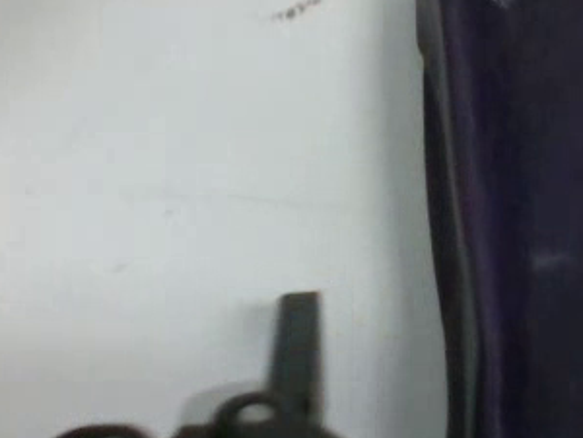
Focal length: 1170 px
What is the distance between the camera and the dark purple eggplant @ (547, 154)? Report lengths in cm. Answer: 19.4 cm
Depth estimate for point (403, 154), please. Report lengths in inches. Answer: 8.6 in
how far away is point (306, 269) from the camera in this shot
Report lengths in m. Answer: 0.212 m
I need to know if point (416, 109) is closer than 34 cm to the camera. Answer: yes
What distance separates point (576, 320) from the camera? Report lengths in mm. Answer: 190 mm
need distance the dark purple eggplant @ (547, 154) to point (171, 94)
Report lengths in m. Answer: 0.071 m
